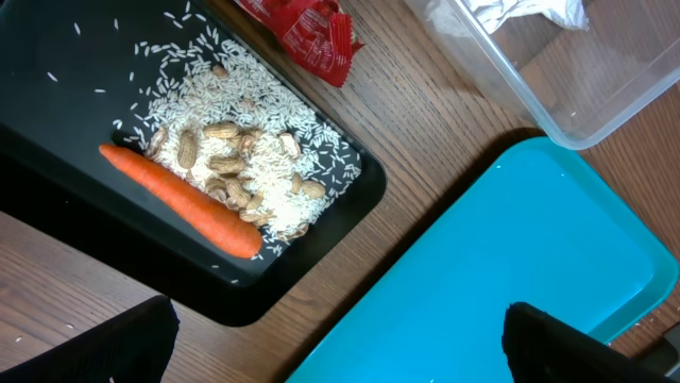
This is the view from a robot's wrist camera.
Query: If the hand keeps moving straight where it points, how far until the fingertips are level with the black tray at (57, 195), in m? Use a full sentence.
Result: Along the gripper's pointing direction, the black tray at (57, 195) lies ahead of the fingertips by 0.155 m.
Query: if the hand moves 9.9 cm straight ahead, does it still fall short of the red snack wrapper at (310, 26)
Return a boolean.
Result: true
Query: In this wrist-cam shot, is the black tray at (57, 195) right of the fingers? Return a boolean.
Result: false
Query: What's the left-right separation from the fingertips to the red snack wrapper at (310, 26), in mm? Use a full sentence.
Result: The left/right gap between the gripper fingers and the red snack wrapper at (310, 26) measures 18 mm to the left.
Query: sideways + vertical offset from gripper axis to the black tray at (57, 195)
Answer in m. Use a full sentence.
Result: The sideways and vertical offset from the gripper's axis to the black tray at (57, 195) is 0.209 m to the left and 0.041 m down.
